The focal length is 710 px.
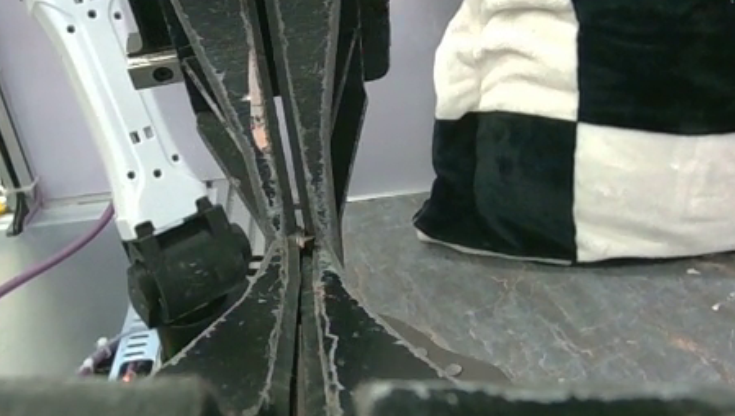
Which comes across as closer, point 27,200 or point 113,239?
point 113,239

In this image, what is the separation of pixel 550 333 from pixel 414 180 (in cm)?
31.3

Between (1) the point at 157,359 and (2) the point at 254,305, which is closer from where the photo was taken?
(2) the point at 254,305

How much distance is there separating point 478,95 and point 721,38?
0.659 feet

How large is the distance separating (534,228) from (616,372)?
0.494 feet

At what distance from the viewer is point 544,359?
1.871 ft

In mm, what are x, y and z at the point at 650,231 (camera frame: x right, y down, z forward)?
(241, 20, 628)

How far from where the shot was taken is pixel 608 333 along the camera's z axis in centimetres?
59.1

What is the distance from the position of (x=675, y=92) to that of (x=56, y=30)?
1.539 feet

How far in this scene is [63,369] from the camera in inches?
23.58

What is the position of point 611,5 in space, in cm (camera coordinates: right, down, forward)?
(19.1, -15.9, 56.5)

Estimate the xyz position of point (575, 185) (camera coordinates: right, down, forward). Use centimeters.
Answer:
(17.8, -2.0, 62.6)

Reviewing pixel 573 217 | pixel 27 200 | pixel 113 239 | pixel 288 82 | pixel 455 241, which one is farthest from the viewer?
pixel 27 200

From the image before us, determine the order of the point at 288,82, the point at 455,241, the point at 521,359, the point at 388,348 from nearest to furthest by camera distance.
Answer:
the point at 388,348, the point at 288,82, the point at 521,359, the point at 455,241

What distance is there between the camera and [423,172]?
2.810 feet

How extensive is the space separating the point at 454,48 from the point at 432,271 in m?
0.209

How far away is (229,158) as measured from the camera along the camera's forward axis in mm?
202

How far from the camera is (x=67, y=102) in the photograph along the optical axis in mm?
779

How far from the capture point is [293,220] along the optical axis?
15.9 centimetres

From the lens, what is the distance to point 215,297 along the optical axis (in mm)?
516

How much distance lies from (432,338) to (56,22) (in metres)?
0.380

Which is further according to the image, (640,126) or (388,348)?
(640,126)

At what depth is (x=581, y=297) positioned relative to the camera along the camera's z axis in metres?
0.628
